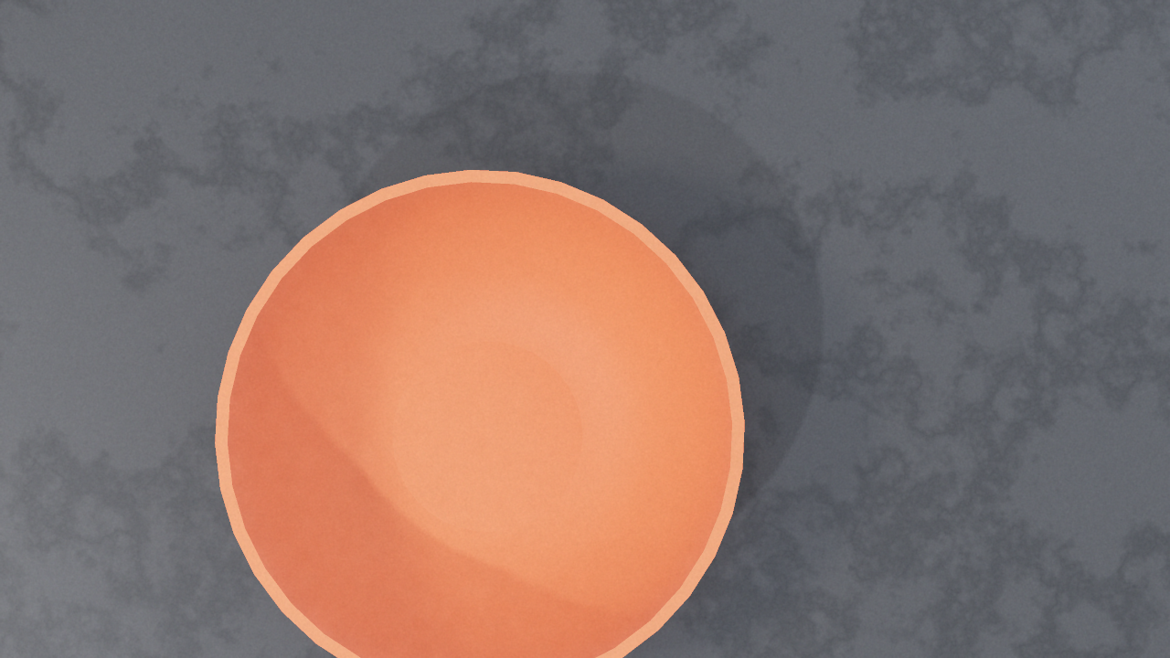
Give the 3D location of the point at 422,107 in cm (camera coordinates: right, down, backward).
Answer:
(-4.3, -5.9, -61.7)

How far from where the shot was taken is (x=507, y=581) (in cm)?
60.1

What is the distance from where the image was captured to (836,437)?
24.08 inches

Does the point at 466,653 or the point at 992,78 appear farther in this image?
the point at 992,78

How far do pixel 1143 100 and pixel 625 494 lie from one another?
17.3 centimetres

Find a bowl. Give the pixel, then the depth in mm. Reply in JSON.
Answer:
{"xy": [480, 425], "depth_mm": 608}

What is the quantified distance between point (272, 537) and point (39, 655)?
0.262ft

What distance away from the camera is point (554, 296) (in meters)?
0.604

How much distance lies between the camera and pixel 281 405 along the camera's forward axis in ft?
1.935

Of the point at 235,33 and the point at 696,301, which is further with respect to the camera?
the point at 235,33

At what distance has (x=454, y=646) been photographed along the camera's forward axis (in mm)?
583

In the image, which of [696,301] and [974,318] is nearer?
[696,301]

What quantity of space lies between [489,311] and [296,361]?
0.053 meters

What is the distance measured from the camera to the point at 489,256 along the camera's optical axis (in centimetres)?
59.9

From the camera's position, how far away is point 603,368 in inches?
23.90

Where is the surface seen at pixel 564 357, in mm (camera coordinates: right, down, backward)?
(-5, 8, -608)

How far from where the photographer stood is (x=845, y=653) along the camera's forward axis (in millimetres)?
608

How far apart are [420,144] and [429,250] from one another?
36 millimetres
